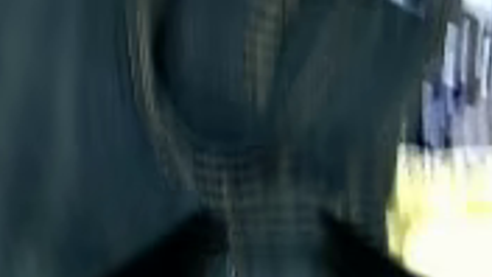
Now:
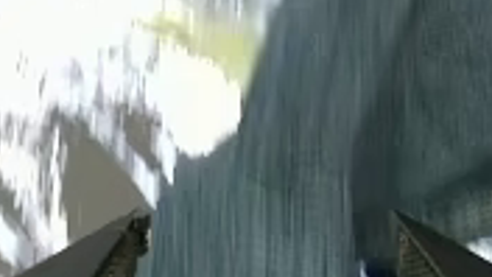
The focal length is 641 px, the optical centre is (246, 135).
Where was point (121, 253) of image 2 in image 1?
on the gripper
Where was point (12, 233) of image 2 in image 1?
out of view
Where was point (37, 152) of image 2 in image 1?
out of view
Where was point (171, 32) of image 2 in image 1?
out of view
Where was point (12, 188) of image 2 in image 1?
out of view
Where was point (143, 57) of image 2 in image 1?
out of view
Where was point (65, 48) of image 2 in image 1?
out of view
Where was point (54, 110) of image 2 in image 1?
out of view
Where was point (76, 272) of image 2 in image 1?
on the gripper
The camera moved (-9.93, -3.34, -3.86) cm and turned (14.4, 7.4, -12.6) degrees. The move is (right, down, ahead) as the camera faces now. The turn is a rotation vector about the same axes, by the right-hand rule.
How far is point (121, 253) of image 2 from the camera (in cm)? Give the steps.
Same point in image 1: it moves with the camera, so can't triangulate
Depth by eye ≈ 14.7 cm
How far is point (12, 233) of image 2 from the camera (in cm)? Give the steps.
Same point in image 1: out of view, so can't triangulate
Depth by eye ≈ 32.1 cm
